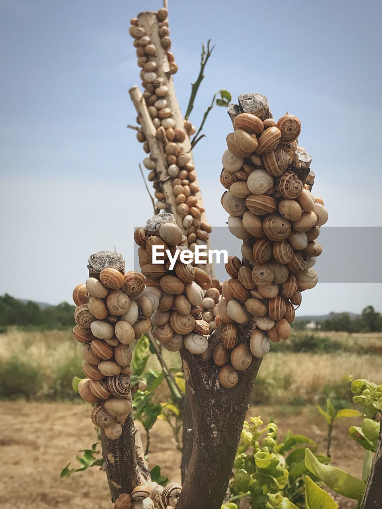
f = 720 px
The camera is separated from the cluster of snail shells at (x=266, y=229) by 45 cm.
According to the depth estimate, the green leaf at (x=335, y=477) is 58 cm from the camera.
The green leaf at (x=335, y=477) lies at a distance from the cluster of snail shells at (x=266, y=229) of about 24 cm.
